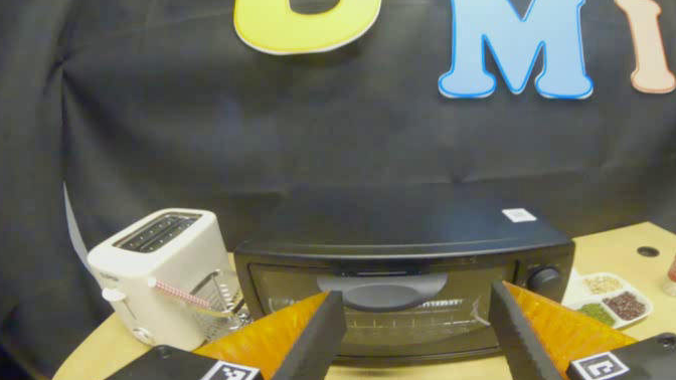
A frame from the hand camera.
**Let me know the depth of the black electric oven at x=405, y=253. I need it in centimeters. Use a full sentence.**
The black electric oven at x=405, y=253 is at a depth of 28.8 cm.

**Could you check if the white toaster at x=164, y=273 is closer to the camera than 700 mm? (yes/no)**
yes

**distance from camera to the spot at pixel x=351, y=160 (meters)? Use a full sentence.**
Looking through the camera, the spot at pixel x=351, y=160 is about 0.616 m away.

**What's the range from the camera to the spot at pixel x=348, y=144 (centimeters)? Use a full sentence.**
The spot at pixel x=348, y=144 lies at roughly 60.6 cm from the camera.

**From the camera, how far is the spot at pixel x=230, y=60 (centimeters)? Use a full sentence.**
Relative to the camera, the spot at pixel x=230, y=60 sits at a depth of 56.9 cm.

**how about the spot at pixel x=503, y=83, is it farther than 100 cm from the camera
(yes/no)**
no

